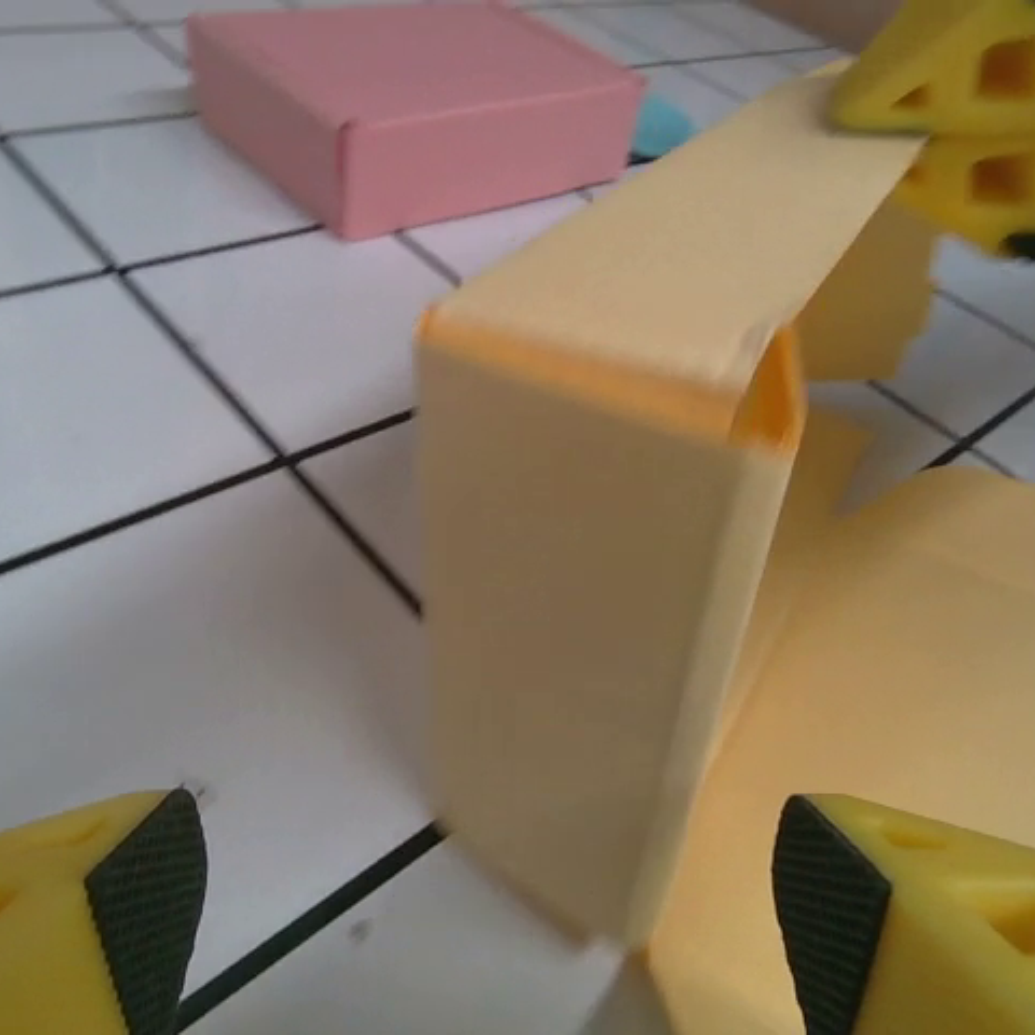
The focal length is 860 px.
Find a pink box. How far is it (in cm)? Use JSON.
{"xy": [387, 117], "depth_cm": 28.3}
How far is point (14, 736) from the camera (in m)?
0.16
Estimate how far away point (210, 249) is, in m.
0.28
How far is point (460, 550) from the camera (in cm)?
11.4
